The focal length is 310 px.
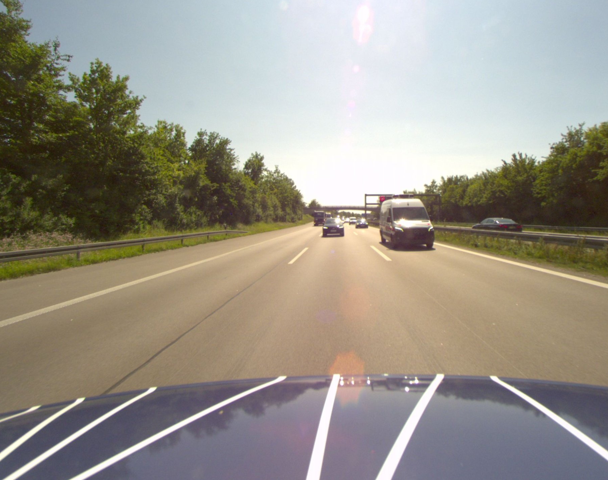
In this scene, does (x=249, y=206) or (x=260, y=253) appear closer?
(x=260, y=253)

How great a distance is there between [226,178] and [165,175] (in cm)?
1428

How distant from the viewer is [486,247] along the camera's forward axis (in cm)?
1339

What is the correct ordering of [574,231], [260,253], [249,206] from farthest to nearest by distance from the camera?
[249,206] > [574,231] > [260,253]

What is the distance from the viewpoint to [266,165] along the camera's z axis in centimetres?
6427

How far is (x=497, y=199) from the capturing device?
50141 millimetres

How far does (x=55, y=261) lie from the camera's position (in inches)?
560

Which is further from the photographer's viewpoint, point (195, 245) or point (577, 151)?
point (577, 151)

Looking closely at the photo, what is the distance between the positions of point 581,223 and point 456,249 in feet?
108

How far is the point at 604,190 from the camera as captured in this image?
1171 inches

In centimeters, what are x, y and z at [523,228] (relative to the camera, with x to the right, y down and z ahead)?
(1376, -73, 1773)

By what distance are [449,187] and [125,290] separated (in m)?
80.1

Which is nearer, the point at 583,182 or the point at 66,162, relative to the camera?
the point at 66,162

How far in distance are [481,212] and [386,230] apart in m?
52.9

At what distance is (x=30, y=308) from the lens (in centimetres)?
710

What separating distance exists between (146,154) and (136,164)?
1.25 m

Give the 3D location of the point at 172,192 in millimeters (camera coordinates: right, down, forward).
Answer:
(-11114, -4152, 27682)

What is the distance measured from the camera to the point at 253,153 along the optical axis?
64874mm

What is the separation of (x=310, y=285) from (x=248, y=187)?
3665cm

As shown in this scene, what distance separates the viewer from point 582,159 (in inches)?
1209

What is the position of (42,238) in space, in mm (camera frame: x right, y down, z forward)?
(-12032, -117, 15777)

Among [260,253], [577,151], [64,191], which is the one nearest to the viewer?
[260,253]

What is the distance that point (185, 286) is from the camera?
8613 mm
